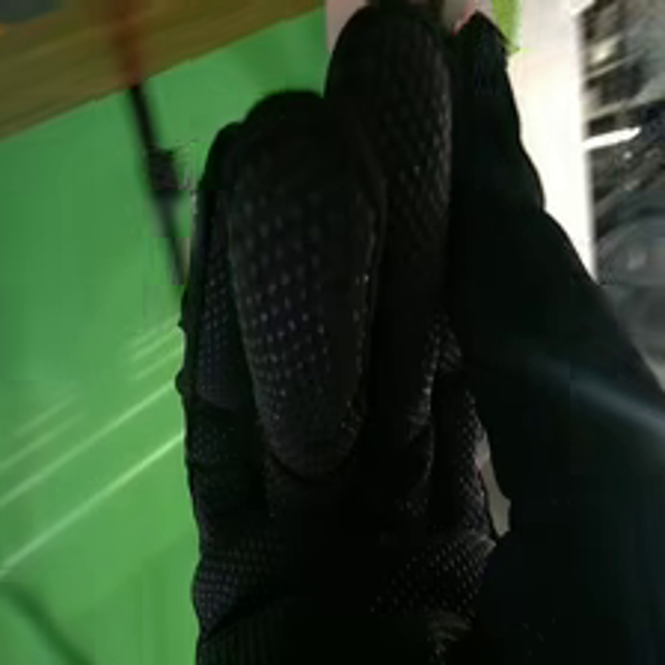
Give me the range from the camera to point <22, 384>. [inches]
38.6in
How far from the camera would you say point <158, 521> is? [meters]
1.185m
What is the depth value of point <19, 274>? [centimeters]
95.8cm
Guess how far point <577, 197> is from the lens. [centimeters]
278.6cm
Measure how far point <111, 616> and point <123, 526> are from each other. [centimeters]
17.7cm
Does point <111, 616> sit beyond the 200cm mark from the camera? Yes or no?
No
